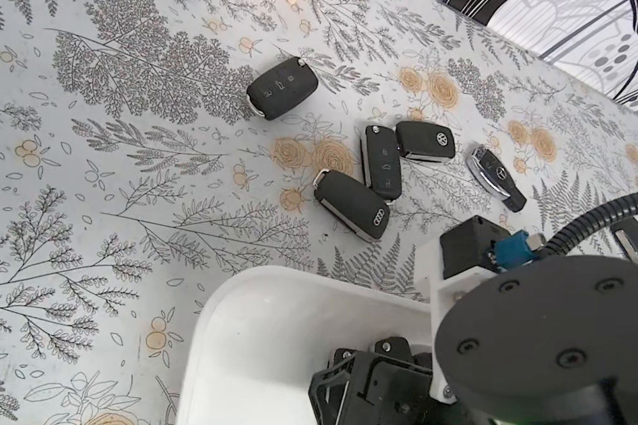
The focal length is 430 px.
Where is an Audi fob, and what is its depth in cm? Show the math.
Pixel: (380, 151)
Edges: (378, 125), (383, 198)
Span in pixels = √((383 − 378)² + (198 − 125)²) = 73 px
Physical span ≈ 6.4 cm
Depth = focal length × physical span ÷ span in pixels = 430 × 6.4 ÷ 73 = 37.7 cm
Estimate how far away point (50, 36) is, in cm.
31.0
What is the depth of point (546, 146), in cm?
50.2
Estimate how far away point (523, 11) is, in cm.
52.8
